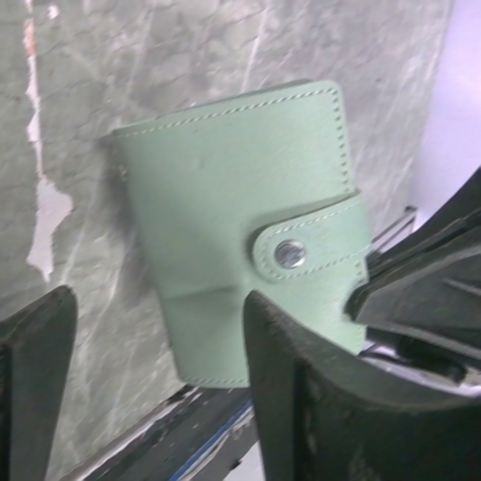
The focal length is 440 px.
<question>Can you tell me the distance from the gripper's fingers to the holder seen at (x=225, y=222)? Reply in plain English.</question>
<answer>The separation between the fingertips and the holder seen at (x=225, y=222) measures 1.3 inches.</answer>
